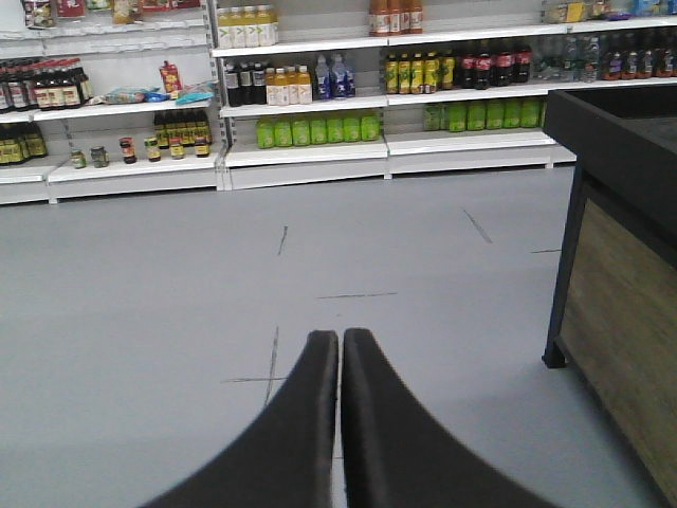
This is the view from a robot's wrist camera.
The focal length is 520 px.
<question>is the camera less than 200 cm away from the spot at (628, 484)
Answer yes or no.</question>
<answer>yes</answer>
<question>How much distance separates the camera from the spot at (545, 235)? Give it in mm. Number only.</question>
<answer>2194</answer>
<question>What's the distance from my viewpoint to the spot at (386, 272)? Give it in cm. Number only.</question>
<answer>200.2</answer>
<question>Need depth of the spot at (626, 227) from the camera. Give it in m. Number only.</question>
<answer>1.057</answer>
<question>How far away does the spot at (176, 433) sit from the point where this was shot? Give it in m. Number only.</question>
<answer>1.345</answer>
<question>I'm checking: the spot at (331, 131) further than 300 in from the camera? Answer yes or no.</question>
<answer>no</answer>
